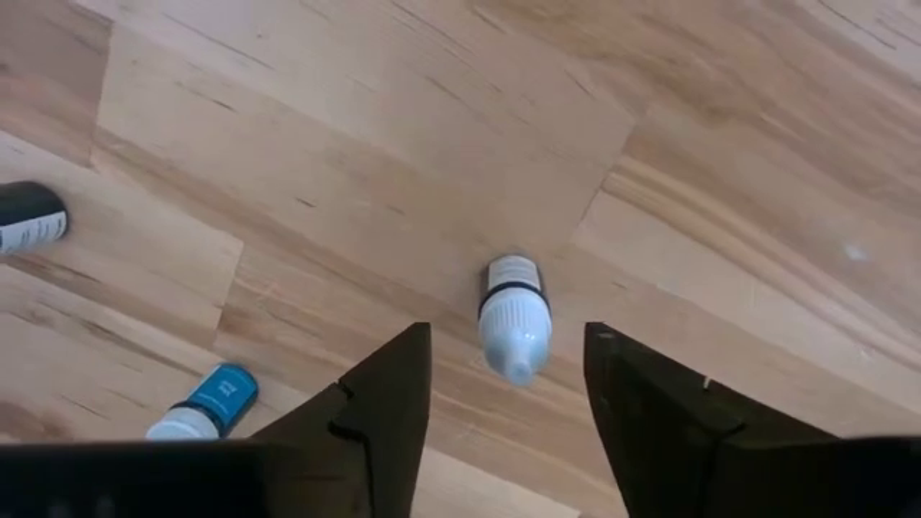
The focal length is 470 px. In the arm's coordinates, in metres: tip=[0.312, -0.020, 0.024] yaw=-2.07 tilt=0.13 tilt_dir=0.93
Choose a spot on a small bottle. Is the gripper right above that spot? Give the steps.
Small bottle: at (515, 325)
Where the gripper would land: (512, 341)
Offset right in the picture ≈ 0.000 m
Offset up in the picture ≈ 0.007 m
Picture right, in the arm's axes = (cos(yaw), sin(yaw)) = (cos(-2.07), sin(-2.07)) = (-0.479, -0.878)
Picture up, in the arm's axes = (-sin(yaw), cos(yaw)) = (0.878, -0.479)
Move = offset right × picture right + offset up × picture up = 0.000 × (-0.479, -0.878) + 0.007 × (0.878, -0.479) = (0.006, -0.003) m
New position = tip + move = (0.312, -0.020) + (0.006, -0.003) = (0.318, -0.023) m
Distance to move = √(0.006² + (-0.003)²) = 0.007 m
Lined up (within 0.02 m)? 0.007 < 0.02, so yes
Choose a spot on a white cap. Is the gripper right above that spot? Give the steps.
White cap: at (183, 425)
Where the gripper would land: (512, 341)
Offset right in the picture ≈ -0.092 m
Offset up in the picture ≈ -0.034 m
Picture right, in the arm's axes = (cos(yaw), sin(yaw)) = (cos(-2.07), sin(-2.07)) = (-0.479, -0.878)
Picture up, in the arm's axes = (-sin(yaw), cos(yaw)) = (0.878, -0.479)
Move = offset right × picture right + offset up × picture up = -0.092 × (-0.479, -0.878) + (-0.034) × (0.878, -0.479) = (0.014, 0.097) m
New position = tip + move = (0.312, -0.020) + (0.014, 0.097) = (0.326, 0.077) m
Distance to move = √(0.014² + 0.097²) = 0.098 m
Lined up (within 0.02 m)? 0.098 ≥ 0.02, so no
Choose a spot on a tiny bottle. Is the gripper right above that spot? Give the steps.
Tiny bottle: at (33, 213)
Where the gripper would land: (512, 341)
Offset right in the picture ≈ -0.139 m
Offset up in the picture ≈ 0.022 m
Picture right, in the arm's axes = (cos(yaw), sin(yaw)) = (cos(-2.07), sin(-2.07)) = (-0.479, -0.878)
Picture up, in the arm's axes = (-sin(yaw), cos(yaw)) = (0.878, -0.479)
Move = offset right × picture right + offset up × picture up = -0.139 × (-0.479, -0.878) + 0.022 × (0.878, -0.479) = (0.086, 0.112) m
New position = tip + move = (0.312, -0.020) + (0.086, 0.112) = (0.398, 0.092) m
Distance to move = √(0.086² + 0.112²) = 0.141 m
Lined up (within 0.02 m)? 0.141 ≥ 0.02, so no
